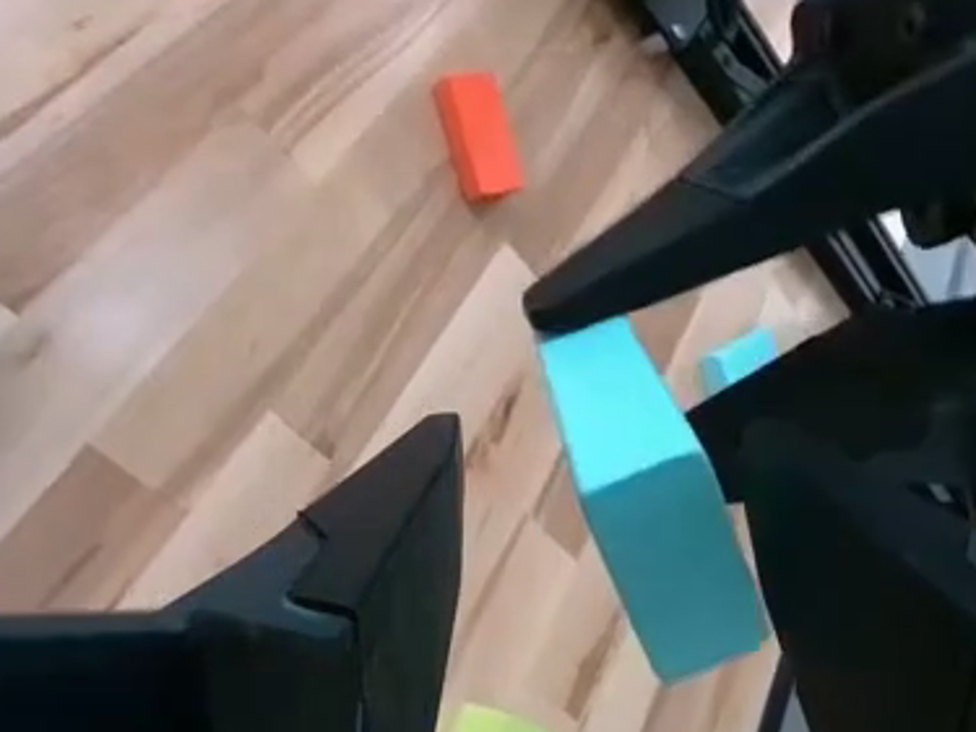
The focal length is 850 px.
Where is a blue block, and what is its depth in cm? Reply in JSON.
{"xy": [649, 493], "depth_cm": 9.6}
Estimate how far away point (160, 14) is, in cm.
32.6
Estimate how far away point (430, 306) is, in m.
0.389
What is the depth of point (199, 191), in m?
0.325
